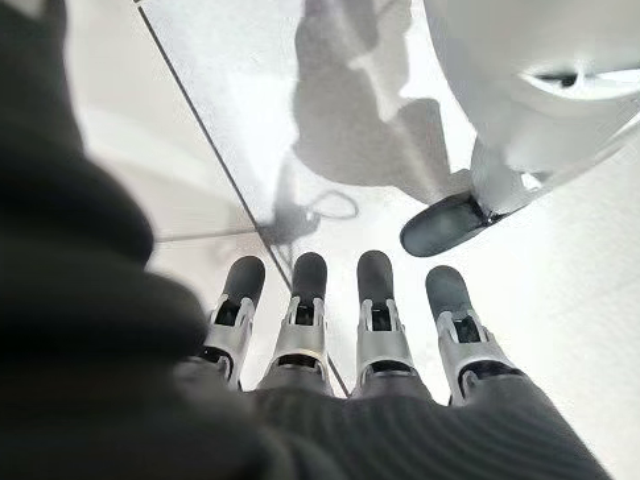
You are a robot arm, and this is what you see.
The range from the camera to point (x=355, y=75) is 55.2 cm.
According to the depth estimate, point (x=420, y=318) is 54.5 cm from the camera.
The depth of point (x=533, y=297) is 52.6 cm.
